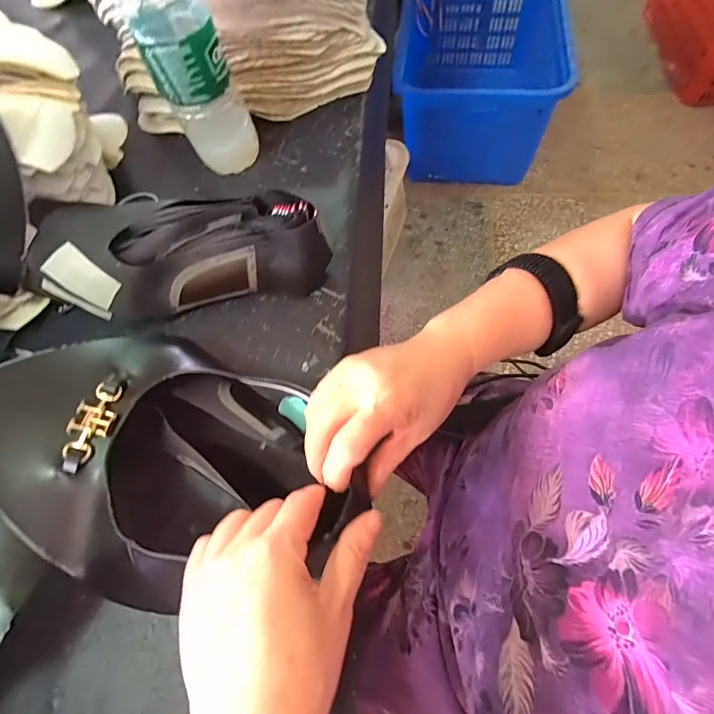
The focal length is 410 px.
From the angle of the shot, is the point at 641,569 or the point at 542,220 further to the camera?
the point at 542,220

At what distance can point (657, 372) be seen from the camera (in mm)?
191

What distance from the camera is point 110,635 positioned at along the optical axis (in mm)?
292

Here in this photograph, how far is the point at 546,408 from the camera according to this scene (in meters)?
0.24

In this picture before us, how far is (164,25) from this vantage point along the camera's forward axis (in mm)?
356

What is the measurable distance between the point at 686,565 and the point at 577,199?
1337 mm

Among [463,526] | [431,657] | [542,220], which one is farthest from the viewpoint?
[542,220]

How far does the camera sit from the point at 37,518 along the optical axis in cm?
26.4

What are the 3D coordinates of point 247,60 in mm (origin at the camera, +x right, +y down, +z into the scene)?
(-108, -297, 409)

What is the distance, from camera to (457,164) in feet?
3.97

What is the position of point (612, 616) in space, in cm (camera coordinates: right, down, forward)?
(10.9, 11.0, 17.4)

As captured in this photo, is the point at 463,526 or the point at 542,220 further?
the point at 542,220

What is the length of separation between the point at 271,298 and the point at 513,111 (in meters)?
0.96

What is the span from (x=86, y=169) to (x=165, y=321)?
160 millimetres

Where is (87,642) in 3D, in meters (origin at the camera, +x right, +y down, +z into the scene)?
(-0.178, 0.189, 0.292)

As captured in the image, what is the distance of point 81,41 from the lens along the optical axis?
23.59 inches

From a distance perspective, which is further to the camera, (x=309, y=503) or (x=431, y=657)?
(x=431, y=657)

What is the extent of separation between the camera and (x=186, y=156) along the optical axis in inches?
18.12

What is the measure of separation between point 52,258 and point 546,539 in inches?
15.56

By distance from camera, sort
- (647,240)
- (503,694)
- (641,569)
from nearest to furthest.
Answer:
(641,569), (503,694), (647,240)

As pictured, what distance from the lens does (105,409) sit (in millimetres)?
284

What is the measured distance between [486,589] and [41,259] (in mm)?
396

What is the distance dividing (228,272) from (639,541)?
32.5cm
